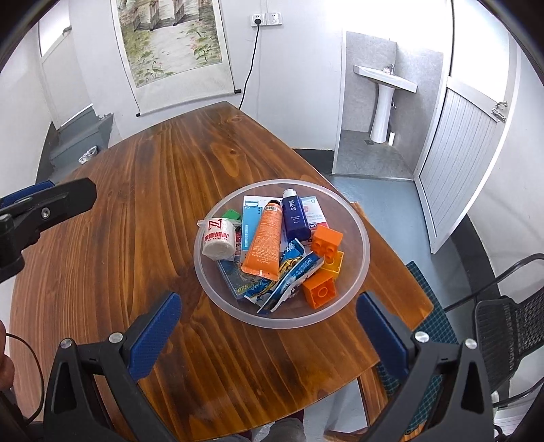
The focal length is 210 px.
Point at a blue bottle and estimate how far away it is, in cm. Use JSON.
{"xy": [297, 227], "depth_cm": 23.4}
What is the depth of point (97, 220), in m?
0.371
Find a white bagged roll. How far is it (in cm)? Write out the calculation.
Location: (220, 234)
Edges: (218, 218), (218, 260)
Apparent size = 260 − 218 = 42 px
Actual size ≈ 5.0 cm
Distance from the camera = focal length × actual size ÷ apparent size = 210 × 5.0 ÷ 42 = 25.0 cm
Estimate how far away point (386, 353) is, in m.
0.067
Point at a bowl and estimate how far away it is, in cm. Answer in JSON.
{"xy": [339, 221], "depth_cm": 29.6}
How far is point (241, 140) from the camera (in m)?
0.497
